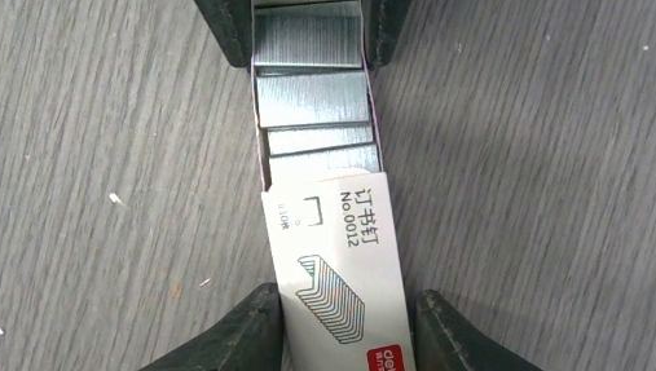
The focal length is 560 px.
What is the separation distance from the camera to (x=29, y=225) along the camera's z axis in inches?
6.11

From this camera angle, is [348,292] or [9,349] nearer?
[348,292]

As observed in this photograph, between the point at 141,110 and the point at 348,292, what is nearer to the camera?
the point at 348,292

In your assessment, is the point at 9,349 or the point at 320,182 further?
the point at 9,349

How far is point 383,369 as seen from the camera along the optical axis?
0.129 meters

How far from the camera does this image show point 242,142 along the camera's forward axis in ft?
0.497

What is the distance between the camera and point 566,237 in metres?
0.146

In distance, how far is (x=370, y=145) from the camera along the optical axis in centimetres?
13.5

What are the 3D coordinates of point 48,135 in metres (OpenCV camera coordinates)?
(-0.074, -0.013, 0.155)

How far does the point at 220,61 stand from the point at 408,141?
5.4cm

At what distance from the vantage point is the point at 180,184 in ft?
0.500

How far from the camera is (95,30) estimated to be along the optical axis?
0.154m

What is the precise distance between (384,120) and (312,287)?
0.159 ft

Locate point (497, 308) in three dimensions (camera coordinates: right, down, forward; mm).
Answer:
(46, 33, 147)

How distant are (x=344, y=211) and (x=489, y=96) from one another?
2.00 inches

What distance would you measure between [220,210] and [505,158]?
7.7cm

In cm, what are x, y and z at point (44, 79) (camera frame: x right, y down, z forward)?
(-7.5, -2.8, 15.5)

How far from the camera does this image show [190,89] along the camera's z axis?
6.01 inches

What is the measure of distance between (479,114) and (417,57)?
2.2 centimetres

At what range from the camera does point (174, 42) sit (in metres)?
0.153

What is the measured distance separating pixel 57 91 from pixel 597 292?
0.506 ft
